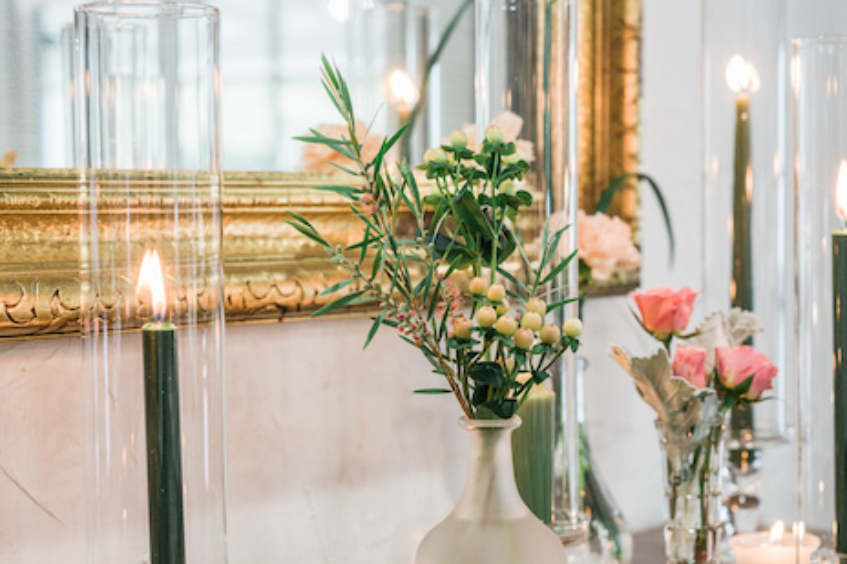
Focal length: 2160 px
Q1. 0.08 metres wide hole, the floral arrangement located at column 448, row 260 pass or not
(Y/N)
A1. N

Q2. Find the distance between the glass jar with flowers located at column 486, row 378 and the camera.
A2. Close to 1.36 metres.

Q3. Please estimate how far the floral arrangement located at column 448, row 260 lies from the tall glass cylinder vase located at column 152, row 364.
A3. roughly 0.22 metres

